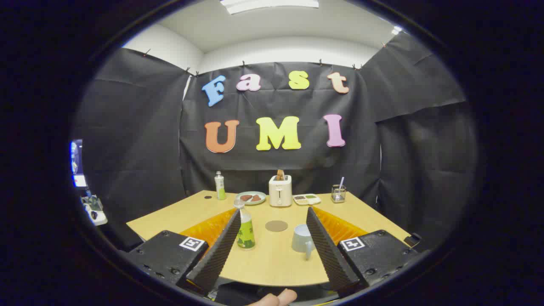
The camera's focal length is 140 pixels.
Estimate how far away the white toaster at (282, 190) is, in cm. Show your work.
Actual size ≈ 12.4 cm
Edge pixels: (269, 191), (291, 190)
Size in the image = √((291 − 269)² + (191 − 190)²) = 22 px
Distance from the camera = focal length × actual size ÷ size in the image = 140 × 12.4 ÷ 22 = 78.9 cm
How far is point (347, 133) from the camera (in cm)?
101.9
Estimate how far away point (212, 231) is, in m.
0.088
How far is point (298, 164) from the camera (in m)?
1.038
